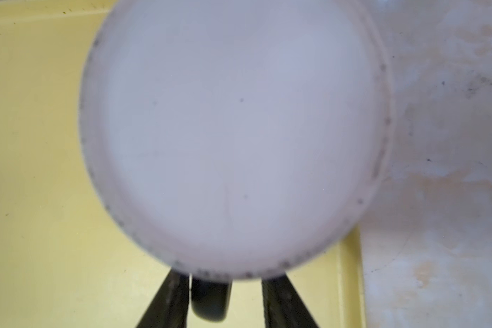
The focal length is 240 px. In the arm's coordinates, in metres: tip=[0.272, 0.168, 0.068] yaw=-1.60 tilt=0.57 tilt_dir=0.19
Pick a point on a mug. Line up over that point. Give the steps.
Mug: at (197, 102)
Where the gripper would land: (233, 227)
Offset right in the picture ≈ 0.001 m
Offset up in the picture ≈ 0.053 m
Picture right, in the arm's axes = (cos(yaw), sin(yaw)) = (cos(-1.60), sin(-1.60)) = (-0.029, -1.000)
Picture up, in the arm's axes = (-sin(yaw), cos(yaw)) = (1.000, -0.029)
Move = offset right × picture right + offset up × picture up = 0.001 × (-0.029, -1.000) + 0.053 × (1.000, -0.029) = (0.053, -0.003) m
Target = tip + move = (0.272, 0.168) + (0.053, -0.003) = (0.325, 0.165) m
Length of the move = √(0.053² + (-0.003)²) = 0.053 m
Already lined up (within 0.02 m)? 0.053 ≥ 0.02, so no
